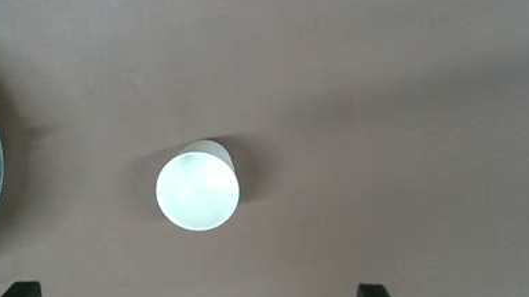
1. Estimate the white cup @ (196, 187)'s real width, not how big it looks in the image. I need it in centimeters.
8.0 cm.
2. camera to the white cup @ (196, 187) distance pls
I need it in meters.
0.495 m.
